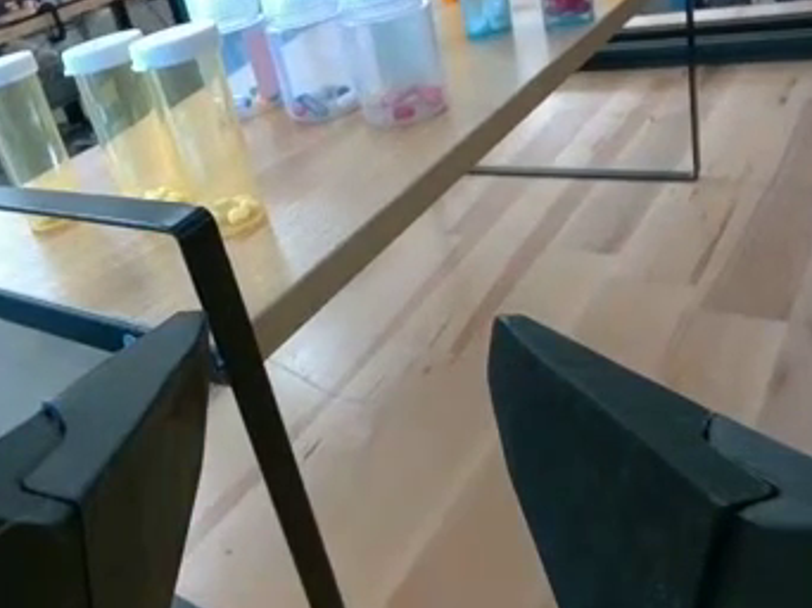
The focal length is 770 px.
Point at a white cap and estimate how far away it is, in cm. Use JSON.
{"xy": [181, 43], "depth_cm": 22.6}
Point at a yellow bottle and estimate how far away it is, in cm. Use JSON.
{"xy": [1, 84], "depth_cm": 27.1}
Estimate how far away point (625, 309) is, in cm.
39.0
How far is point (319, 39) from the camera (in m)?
0.31
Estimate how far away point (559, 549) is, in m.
0.09
